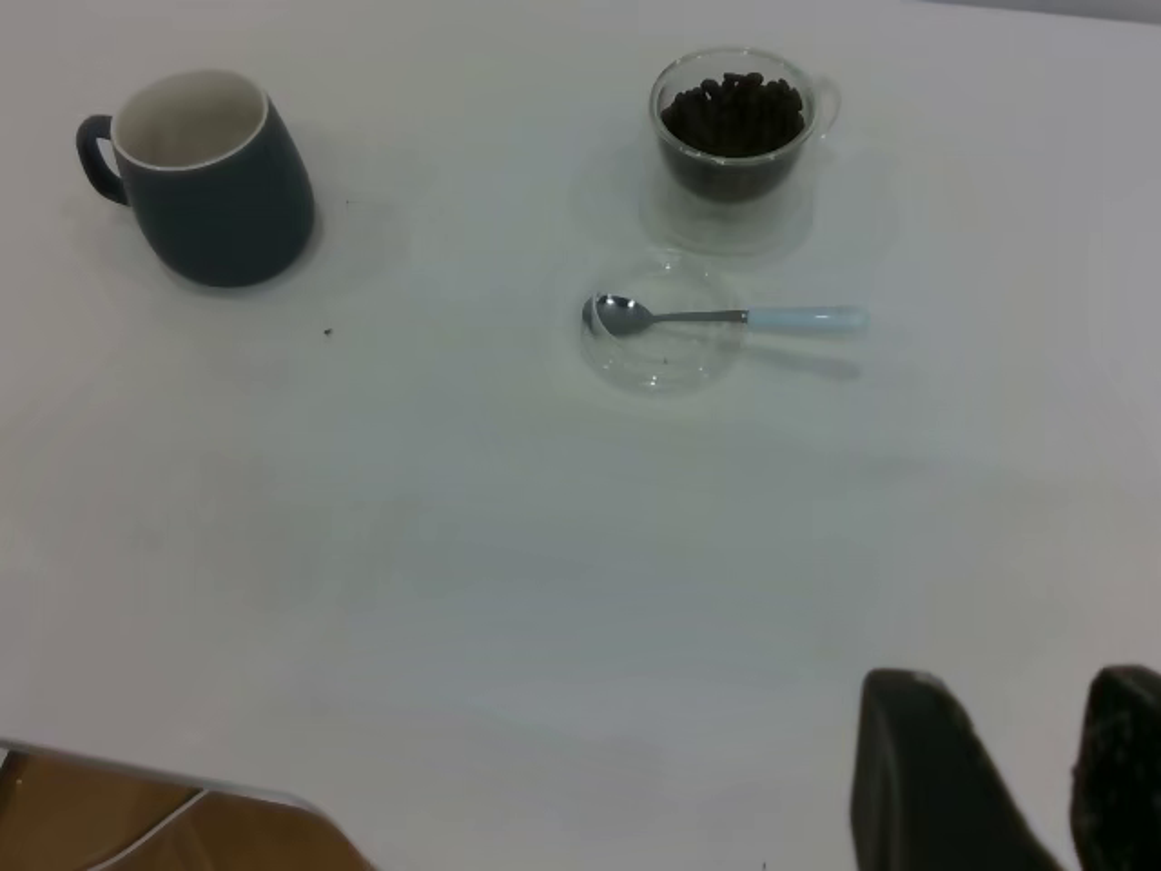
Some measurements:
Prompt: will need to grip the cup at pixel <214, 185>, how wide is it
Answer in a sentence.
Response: I'd say 9 cm.

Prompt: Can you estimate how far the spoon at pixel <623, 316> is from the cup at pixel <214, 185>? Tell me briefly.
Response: Just about 21 cm.

